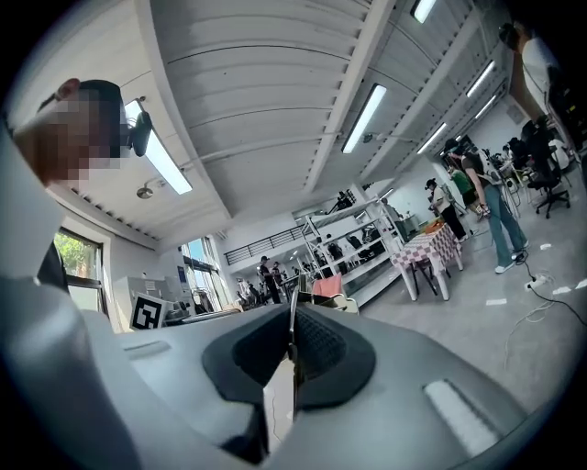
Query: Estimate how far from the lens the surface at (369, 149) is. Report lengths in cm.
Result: about 276.1 cm
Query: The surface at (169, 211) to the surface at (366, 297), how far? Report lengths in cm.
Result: about 392.0 cm
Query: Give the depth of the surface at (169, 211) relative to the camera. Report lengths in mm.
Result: about 1984 mm
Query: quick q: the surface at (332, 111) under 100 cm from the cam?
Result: no
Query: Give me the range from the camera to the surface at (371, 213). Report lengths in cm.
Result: about 338.7 cm
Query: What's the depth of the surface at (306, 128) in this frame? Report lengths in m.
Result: about 1.758 m
